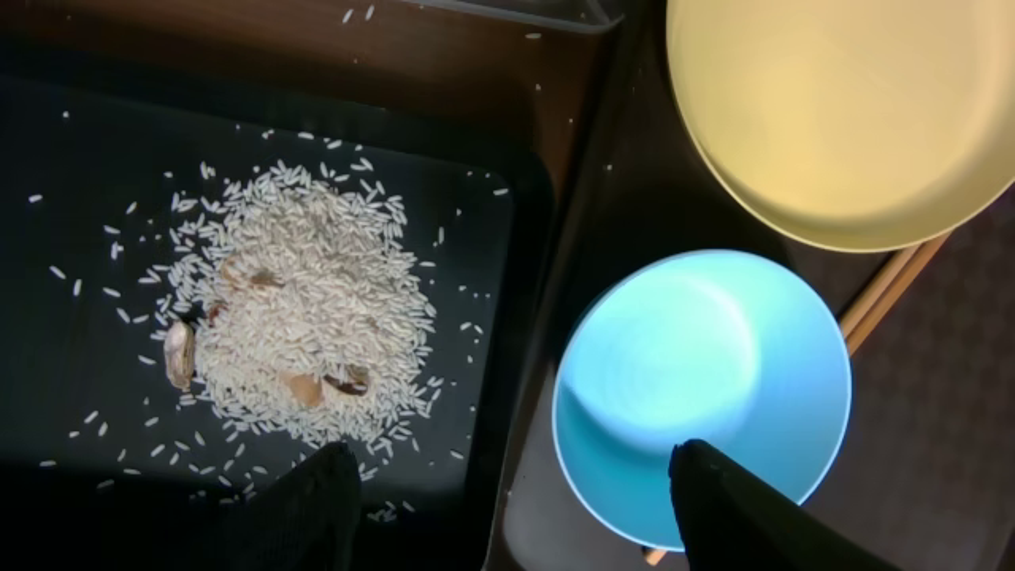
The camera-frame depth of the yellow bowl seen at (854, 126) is 9 inches.
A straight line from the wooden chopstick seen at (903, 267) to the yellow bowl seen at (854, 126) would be 3 inches long.
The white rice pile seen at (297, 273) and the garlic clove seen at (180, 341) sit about 2 inches from each other.
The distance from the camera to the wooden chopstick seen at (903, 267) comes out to 10 inches.
